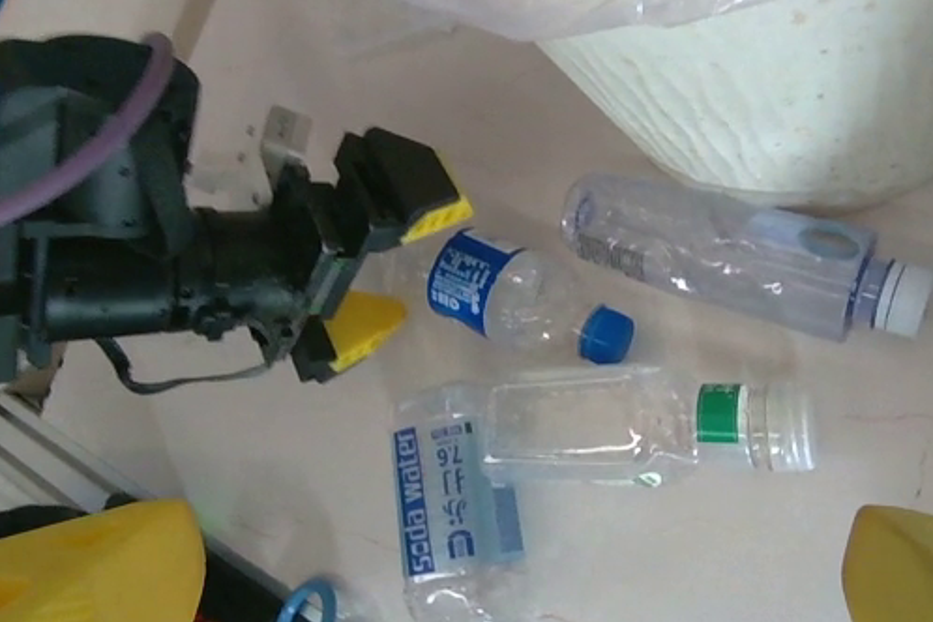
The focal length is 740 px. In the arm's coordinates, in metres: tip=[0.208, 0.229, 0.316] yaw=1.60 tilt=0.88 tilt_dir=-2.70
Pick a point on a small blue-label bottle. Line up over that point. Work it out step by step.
Small blue-label bottle: at (508, 296)
Where the gripper would land: (800, 526)
Gap right in the picture ~ -0.130 m
Gap up in the picture ~ 0.118 m
Picture right, in the arm's axes = (cos(yaw), sin(yaw)) = (cos(1.60), sin(1.60)) = (-0.029, 1.000)
Picture up, in the arm's axes = (-sin(yaw), cos(yaw)) = (-1.000, -0.029)
Move = gap right * picture right + gap up * picture up = -0.130 * (-0.029, 1.000) + 0.118 * (-1.000, -0.029) = (-0.114, -0.133) m
New position = tip + move = (0.208, 0.229) + (-0.114, -0.133) = (0.094, 0.096) m
Length of the move = sqrt((-0.114)**2 + (-0.133)**2) = 0.175 m
Lined up before moving (within 0.02 m)? 0.175 >= 0.02, so no
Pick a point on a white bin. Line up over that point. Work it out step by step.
White bin: at (817, 90)
Where the gripper would land: (800, 526)
Gap right in the picture ~ 0.038 m
Gap up in the picture ~ 0.141 m
Picture right, in the arm's axes = (cos(yaw), sin(yaw)) = (cos(1.60), sin(1.60)) = (-0.029, 1.000)
Picture up, in the arm's axes = (-sin(yaw), cos(yaw)) = (-1.000, -0.029)
Move = gap right * picture right + gap up * picture up = 0.038 * (-0.029, 1.000) + 0.141 * (-1.000, -0.029) = (-0.142, 0.034) m
New position = tip + move = (0.208, 0.229) + (-0.142, 0.034) = (0.066, 0.263) m
Length of the move = sqrt((-0.142)**2 + 0.034**2) = 0.146 m
Lined up before moving (within 0.02 m)? 0.146 >= 0.02, so no
